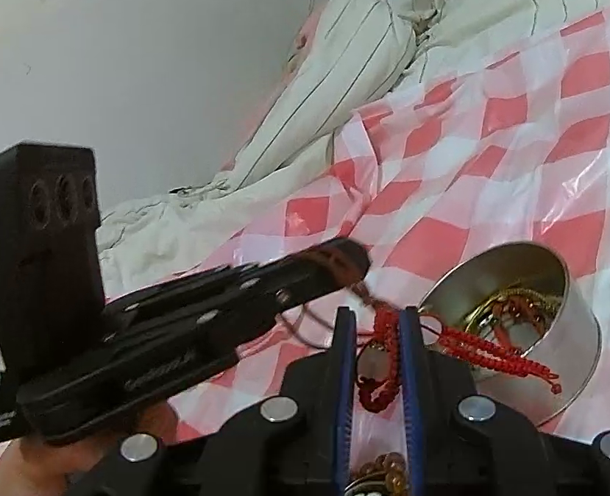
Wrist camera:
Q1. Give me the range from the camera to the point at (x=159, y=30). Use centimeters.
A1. The distance between the lens and the point at (x=159, y=30) is 104.1 centimeters.

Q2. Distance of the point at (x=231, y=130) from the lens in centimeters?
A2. From the viewpoint of this photo, the point at (x=231, y=130) is 112.3 centimeters away.

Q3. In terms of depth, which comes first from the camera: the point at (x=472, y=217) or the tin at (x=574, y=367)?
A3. Between the point at (x=472, y=217) and the tin at (x=574, y=367), the one closer to the camera is the tin at (x=574, y=367).

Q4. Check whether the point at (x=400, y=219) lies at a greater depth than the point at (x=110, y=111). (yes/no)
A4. No

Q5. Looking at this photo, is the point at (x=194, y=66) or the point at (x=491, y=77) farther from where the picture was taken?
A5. Seen from the camera, of the point at (x=194, y=66) and the point at (x=491, y=77) the further one is the point at (x=194, y=66).

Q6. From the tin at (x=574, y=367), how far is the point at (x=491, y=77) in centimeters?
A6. The distance of the tin at (x=574, y=367) from the point at (x=491, y=77) is about 40.8 centimeters.

